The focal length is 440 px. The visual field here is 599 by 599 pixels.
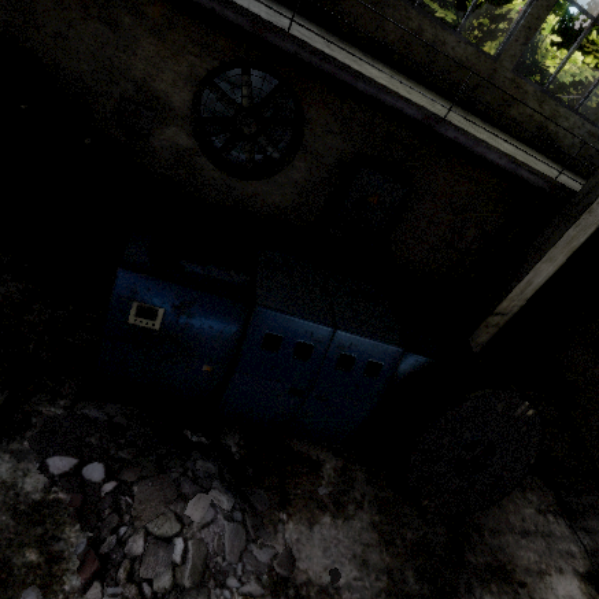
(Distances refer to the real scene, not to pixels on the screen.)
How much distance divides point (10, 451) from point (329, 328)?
12.2 feet

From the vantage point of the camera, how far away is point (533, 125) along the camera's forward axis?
9.55 metres

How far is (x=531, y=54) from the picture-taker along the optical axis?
12.2 metres

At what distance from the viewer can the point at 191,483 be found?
15.1 ft

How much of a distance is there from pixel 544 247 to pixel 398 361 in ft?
13.8

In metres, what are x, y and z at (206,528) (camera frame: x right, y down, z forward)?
(-0.98, 2.43, 4.41)

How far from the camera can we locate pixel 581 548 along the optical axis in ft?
22.4

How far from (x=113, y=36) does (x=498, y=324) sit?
8811 millimetres

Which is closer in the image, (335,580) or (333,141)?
(335,580)

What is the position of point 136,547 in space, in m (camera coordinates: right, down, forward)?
(-1.60, 2.44, 4.11)

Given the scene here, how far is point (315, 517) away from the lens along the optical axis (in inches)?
210

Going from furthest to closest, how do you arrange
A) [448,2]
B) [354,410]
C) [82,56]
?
[448,2]
[82,56]
[354,410]

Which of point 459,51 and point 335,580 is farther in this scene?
point 459,51

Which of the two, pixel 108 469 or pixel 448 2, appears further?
pixel 448 2

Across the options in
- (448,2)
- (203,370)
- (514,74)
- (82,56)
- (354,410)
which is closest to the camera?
(203,370)

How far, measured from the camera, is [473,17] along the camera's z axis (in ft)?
40.8

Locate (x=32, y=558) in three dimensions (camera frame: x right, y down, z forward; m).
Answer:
(-2.46, 2.40, 3.89)

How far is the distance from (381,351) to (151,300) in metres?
2.90

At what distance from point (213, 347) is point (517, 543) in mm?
5622

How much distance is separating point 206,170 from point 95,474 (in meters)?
6.79

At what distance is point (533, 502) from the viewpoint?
723cm

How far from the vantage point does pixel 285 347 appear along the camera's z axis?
17.6 ft

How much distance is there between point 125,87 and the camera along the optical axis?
28.4 ft
